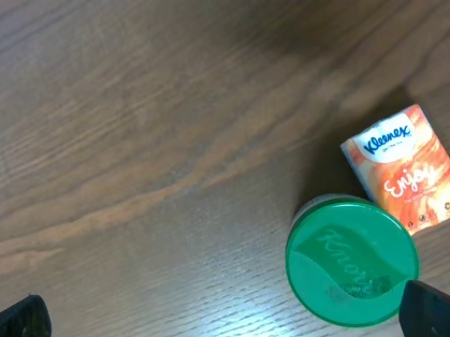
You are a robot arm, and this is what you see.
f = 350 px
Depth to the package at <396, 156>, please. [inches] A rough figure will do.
Close to 8 in.
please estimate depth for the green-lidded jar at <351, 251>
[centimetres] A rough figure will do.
The camera is 18 cm from the green-lidded jar at <351, 251>.
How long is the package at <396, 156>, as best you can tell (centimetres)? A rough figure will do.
Approximately 7 cm.
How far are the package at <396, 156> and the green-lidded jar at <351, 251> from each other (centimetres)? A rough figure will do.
~8 cm
